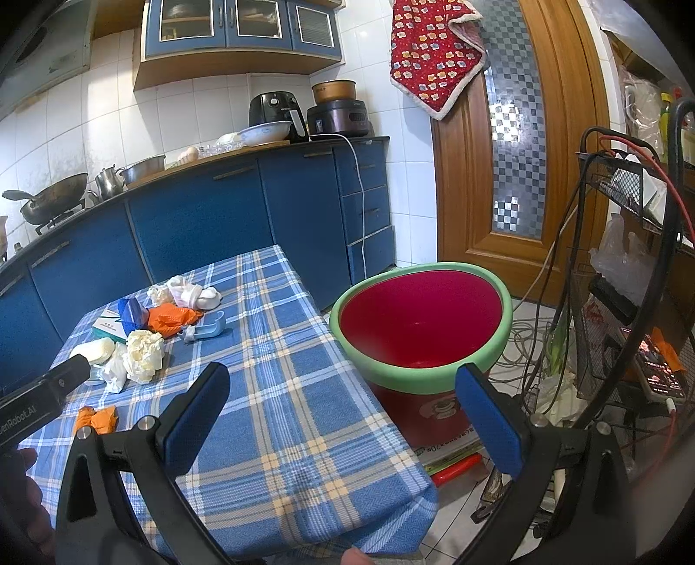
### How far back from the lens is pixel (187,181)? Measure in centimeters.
66.2cm.

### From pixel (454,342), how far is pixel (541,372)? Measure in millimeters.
approx 256mm

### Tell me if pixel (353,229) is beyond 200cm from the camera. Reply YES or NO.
NO.

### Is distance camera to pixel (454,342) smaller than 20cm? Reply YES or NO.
NO.

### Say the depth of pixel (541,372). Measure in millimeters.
Around 463mm.

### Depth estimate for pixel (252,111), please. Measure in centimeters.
I'd estimate 101.5cm.

